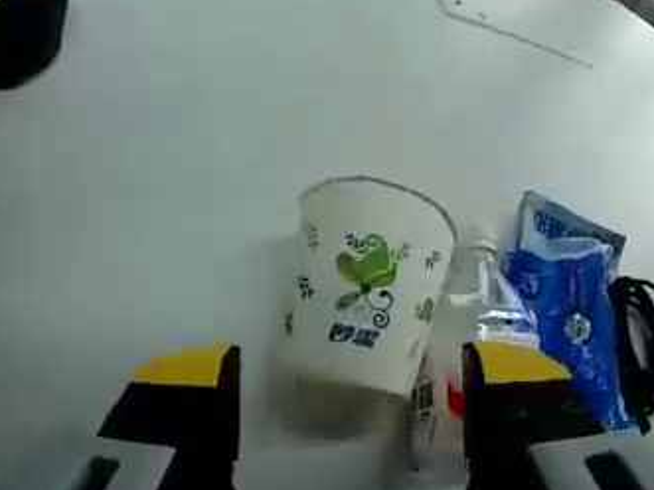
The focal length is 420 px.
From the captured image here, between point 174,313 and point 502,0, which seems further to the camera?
point 502,0

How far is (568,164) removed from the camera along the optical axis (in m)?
0.334

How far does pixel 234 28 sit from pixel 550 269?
0.276 meters

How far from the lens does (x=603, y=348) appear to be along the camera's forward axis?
20.0 centimetres

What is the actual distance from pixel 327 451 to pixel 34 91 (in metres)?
0.255

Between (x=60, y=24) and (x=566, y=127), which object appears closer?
(x=60, y=24)

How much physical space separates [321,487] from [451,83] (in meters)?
0.319

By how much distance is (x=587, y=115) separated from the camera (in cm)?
40.2

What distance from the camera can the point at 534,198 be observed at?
25.5 cm

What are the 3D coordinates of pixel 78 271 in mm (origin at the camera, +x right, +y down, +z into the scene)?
(-115, 17, 170)

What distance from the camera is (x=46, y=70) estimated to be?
207 millimetres

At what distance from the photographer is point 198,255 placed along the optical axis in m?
0.195

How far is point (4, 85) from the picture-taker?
191 millimetres

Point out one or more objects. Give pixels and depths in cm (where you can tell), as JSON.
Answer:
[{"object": "blue packet", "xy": [570, 309], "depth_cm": 21.4}, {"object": "red label", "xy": [455, 400]}, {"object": "white table", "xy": [261, 30], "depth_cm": 28.7}, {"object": "thin strip", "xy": [506, 30], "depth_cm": 43.8}, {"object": "black mouse", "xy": [24, 30], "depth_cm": 18.4}]

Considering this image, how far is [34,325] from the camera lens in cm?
15.2

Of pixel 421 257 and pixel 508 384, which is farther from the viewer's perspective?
pixel 421 257

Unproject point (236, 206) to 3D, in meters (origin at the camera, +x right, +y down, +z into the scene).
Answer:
(-0.047, -0.019, 0.213)

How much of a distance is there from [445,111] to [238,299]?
22.0 centimetres
